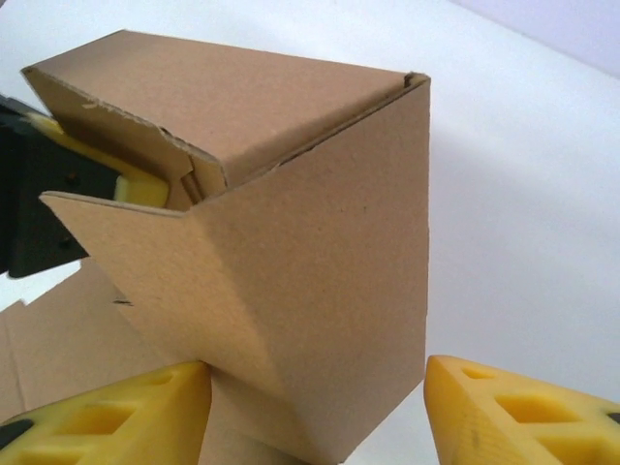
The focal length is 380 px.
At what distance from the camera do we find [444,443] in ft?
0.273

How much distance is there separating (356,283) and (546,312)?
248 mm

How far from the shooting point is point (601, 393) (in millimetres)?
243

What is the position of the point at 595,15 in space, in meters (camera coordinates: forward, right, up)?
(0.353, 0.266, 0.203)

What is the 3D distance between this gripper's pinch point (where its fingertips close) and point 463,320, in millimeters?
206

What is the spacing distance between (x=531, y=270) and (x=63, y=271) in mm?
361

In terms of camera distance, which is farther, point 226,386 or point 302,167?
point 226,386

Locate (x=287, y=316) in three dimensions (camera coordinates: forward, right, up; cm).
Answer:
(7.1, -0.5, -1.6)

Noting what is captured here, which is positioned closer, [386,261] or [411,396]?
[386,261]

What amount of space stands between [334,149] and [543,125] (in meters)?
0.360

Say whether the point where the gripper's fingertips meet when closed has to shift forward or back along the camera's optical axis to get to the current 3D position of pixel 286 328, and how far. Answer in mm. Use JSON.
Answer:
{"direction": "back", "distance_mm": 22}

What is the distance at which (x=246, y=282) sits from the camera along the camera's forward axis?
0.202 feet

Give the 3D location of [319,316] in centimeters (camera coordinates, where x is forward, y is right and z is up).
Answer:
(7.7, 0.1, -1.7)

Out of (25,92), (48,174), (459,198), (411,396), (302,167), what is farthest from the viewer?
(25,92)

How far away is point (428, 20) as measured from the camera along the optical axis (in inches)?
16.43

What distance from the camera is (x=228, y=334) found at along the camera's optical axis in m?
0.075

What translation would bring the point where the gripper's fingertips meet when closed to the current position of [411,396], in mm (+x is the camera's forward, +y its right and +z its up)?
(153, 64, -72)

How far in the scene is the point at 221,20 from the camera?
1.416ft

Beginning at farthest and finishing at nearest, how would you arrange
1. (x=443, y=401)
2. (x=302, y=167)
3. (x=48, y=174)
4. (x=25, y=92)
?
1. (x=25, y=92)
2. (x=48, y=174)
3. (x=443, y=401)
4. (x=302, y=167)

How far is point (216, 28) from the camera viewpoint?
42.6 centimetres

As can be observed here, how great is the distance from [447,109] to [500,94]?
5.7 cm

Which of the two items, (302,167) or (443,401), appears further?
(443,401)

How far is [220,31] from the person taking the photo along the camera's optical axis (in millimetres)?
423

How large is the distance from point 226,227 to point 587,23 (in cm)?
45.9

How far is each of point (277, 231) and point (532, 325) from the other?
26.6 centimetres

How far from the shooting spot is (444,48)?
1.299 ft

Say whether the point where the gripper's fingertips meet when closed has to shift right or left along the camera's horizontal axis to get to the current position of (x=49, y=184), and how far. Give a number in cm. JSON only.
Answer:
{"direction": "left", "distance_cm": 9.0}
